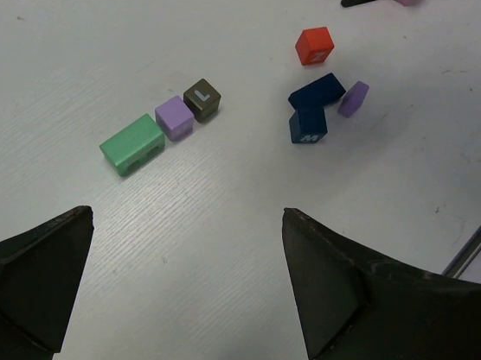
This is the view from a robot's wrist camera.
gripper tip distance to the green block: 7.9 in
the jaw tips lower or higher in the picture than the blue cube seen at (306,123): Lower
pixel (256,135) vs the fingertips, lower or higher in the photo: Higher
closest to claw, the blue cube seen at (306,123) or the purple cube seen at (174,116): The purple cube
